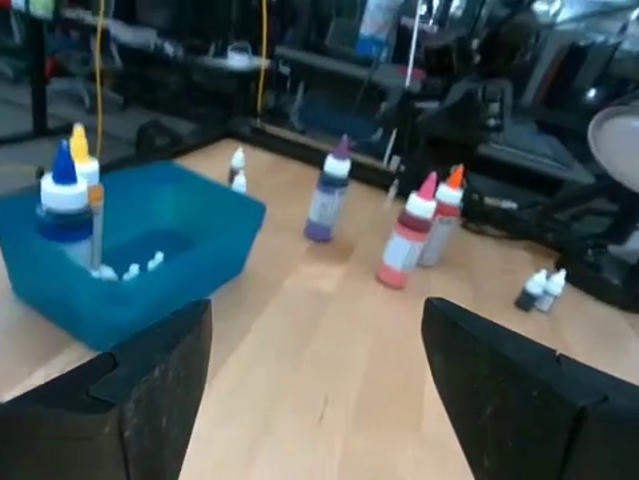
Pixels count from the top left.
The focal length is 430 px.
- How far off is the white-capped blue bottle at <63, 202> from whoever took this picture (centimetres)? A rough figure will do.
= 26
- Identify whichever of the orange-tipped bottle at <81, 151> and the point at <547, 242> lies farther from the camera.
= point at <547, 242>
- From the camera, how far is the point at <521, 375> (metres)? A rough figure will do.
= 0.07
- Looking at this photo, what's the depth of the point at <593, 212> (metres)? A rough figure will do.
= 0.71
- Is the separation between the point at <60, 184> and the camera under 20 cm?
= no
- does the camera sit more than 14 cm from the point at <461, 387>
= no
